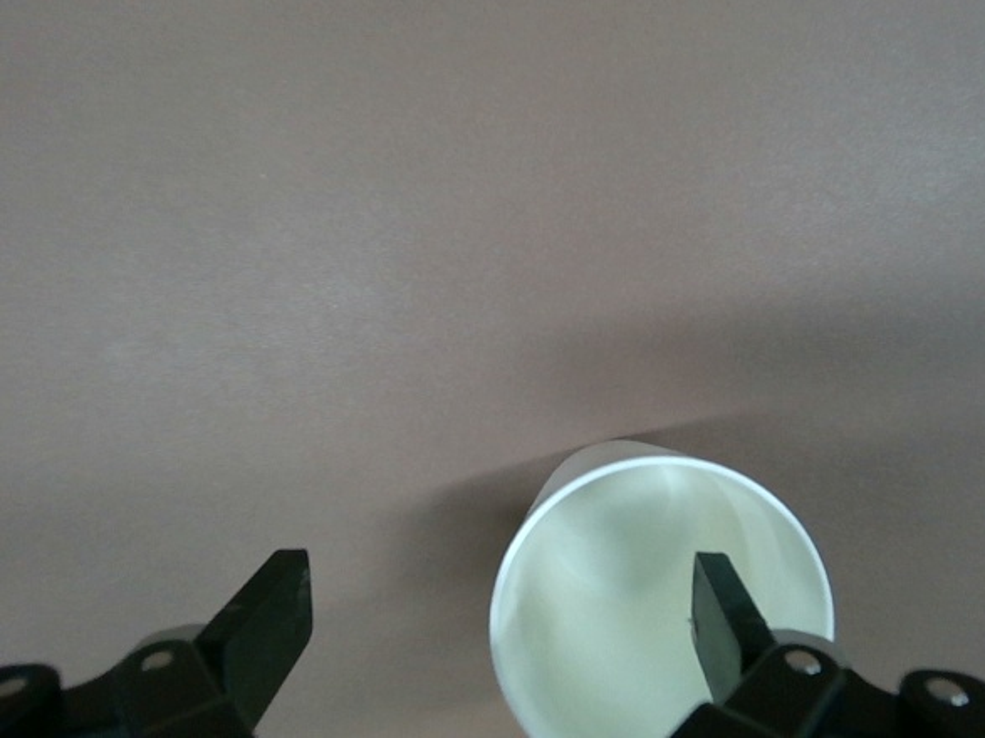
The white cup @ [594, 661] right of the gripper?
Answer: yes
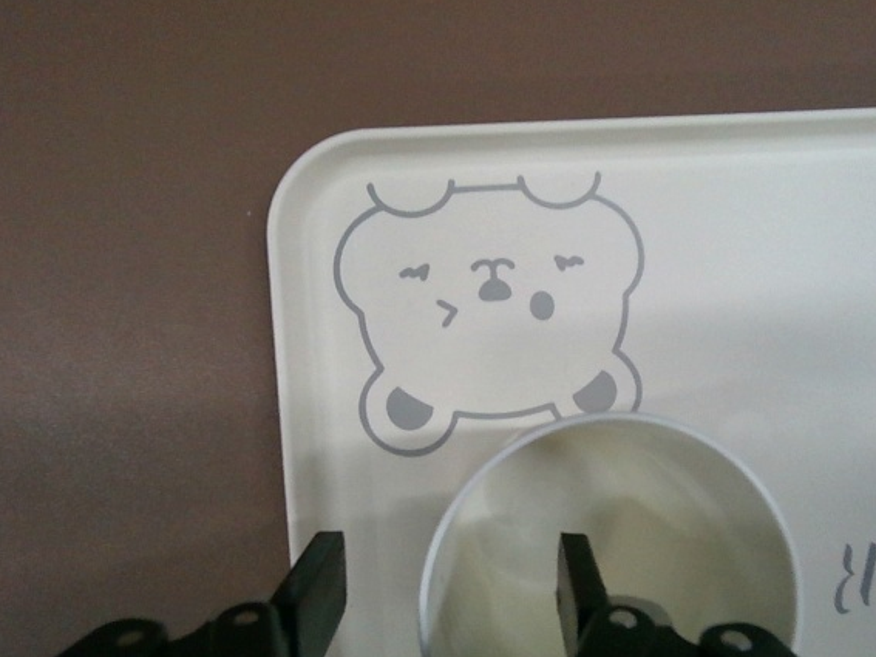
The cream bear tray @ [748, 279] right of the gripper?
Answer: yes
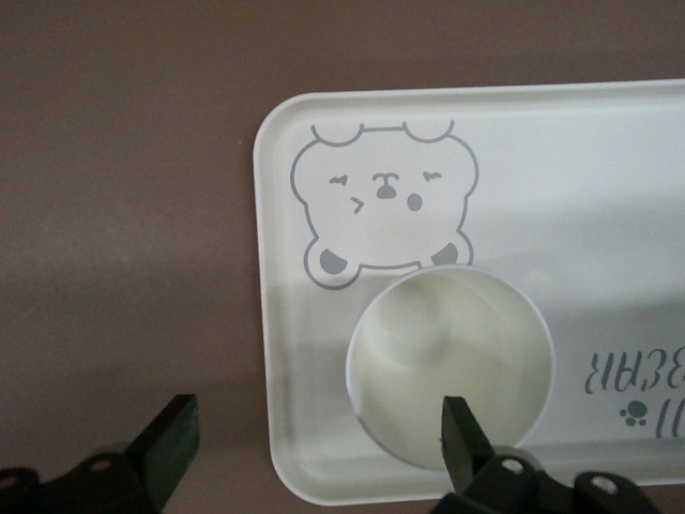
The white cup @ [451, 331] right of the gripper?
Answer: yes
